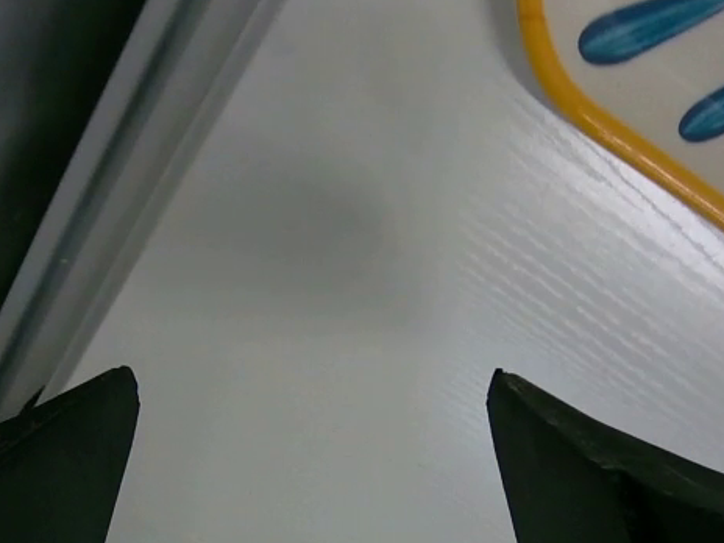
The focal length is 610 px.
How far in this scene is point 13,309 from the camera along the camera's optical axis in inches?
9.95

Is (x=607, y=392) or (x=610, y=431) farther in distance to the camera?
(x=607, y=392)

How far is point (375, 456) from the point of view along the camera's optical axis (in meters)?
0.234

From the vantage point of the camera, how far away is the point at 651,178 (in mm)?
181

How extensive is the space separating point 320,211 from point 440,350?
64 millimetres

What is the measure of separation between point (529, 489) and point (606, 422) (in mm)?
117

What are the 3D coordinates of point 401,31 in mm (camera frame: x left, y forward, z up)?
(-11, 177, 68)

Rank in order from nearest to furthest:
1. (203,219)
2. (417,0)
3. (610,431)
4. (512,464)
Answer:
(610,431) → (512,464) → (417,0) → (203,219)

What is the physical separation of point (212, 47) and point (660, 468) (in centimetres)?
16.7

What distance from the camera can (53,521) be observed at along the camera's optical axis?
0.102 m

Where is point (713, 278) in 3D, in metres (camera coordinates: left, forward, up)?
(-0.112, 0.198, -0.002)

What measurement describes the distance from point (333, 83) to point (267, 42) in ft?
0.073

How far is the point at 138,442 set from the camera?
0.791 ft

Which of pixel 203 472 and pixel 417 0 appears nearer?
pixel 417 0

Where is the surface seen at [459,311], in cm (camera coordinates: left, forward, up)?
(-3.3, 20.8, -1.4)

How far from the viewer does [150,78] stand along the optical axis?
20.1 centimetres

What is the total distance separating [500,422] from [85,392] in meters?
0.091

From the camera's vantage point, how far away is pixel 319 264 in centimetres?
20.6

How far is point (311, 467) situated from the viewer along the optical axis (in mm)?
239

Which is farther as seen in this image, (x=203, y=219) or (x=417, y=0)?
(x=203, y=219)

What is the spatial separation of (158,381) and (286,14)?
13.8 centimetres

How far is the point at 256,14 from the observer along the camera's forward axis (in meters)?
0.181

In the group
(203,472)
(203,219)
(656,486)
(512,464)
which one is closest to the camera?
(656,486)
